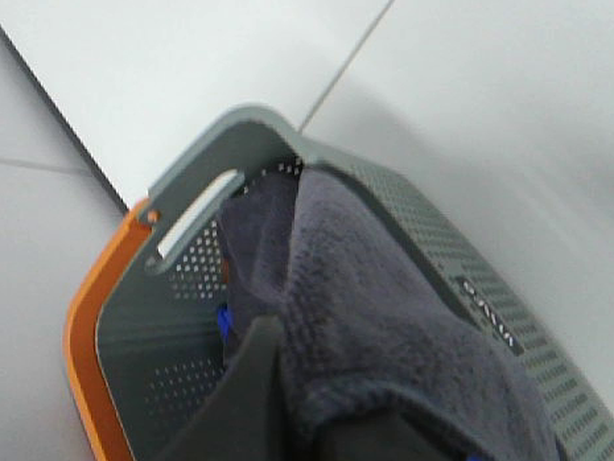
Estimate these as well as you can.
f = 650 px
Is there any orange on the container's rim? Yes, part of the container's rim is orange.
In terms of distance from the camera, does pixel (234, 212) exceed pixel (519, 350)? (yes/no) yes
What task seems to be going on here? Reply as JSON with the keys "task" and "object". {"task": "moving cloth into or out of a container", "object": "dark purplish-grey cloth"}
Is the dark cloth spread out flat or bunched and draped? Bunched and draped
